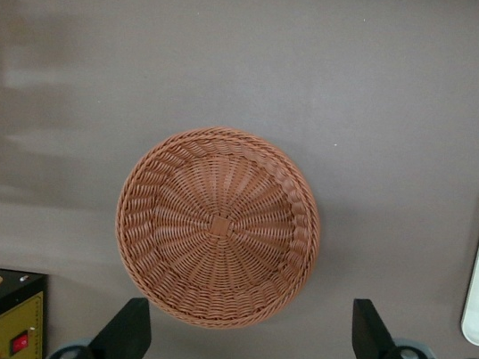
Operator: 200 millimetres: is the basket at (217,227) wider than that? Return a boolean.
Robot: true
